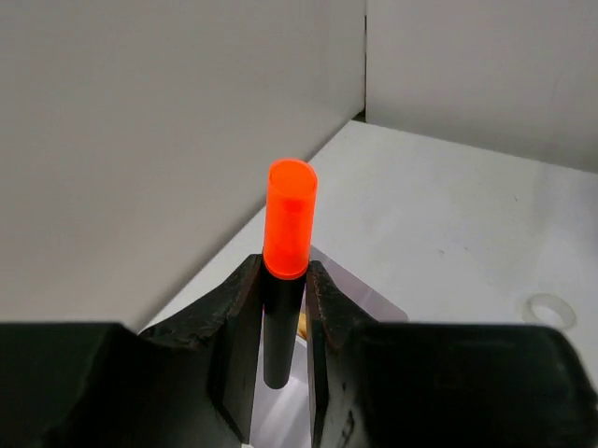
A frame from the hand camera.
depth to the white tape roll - 44.8 centimeters
